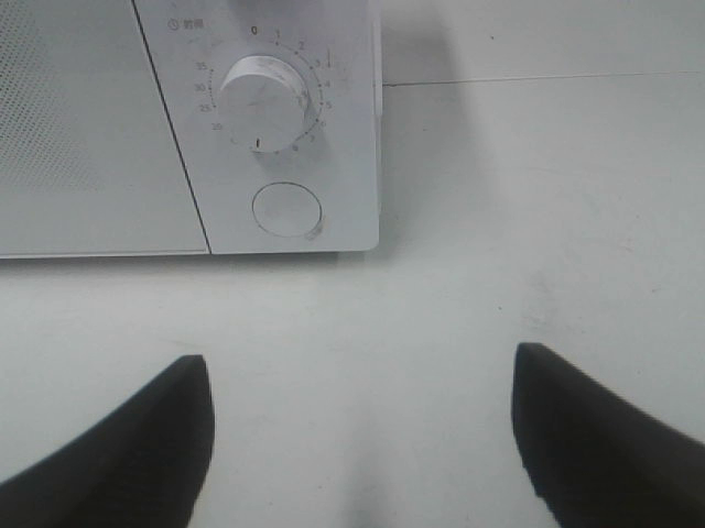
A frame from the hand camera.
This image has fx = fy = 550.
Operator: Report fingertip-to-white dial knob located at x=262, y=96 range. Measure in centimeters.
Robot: From the end effector fingertips to the white dial knob located at x=262, y=96 it is 14.2 cm.
